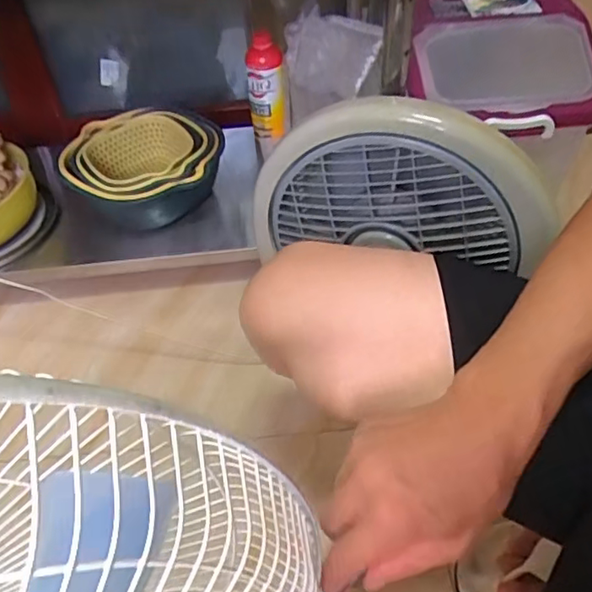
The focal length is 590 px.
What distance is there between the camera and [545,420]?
12.81 inches

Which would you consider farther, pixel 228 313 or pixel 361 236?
pixel 228 313

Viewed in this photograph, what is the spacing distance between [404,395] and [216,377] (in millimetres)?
446

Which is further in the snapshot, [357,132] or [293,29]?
[293,29]

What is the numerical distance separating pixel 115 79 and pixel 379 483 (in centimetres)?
99.2

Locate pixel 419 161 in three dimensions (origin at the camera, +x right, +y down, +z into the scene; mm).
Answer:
(124, -135, 587)

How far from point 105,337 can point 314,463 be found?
14.96 inches

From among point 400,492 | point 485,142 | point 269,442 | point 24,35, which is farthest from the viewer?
point 24,35

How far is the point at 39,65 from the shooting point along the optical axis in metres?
1.089

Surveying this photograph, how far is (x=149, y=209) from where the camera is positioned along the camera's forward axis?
860 millimetres

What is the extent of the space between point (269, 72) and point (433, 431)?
2.575 ft

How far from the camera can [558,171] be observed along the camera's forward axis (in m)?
0.736

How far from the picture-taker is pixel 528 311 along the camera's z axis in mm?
353

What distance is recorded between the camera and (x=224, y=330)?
34.00 inches

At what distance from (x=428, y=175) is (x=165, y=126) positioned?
544 millimetres

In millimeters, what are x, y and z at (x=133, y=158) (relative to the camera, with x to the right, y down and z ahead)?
(-269, -227, 960)

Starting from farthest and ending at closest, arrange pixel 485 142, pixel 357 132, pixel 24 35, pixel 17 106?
pixel 17 106, pixel 24 35, pixel 485 142, pixel 357 132

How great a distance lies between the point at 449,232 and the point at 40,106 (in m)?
0.927

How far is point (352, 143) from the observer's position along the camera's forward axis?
1.978 feet

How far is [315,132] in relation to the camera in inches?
24.18

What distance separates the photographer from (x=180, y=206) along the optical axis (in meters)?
0.879

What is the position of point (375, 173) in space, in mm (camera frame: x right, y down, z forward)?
(84, -129, 613)

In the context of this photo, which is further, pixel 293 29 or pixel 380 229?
pixel 293 29
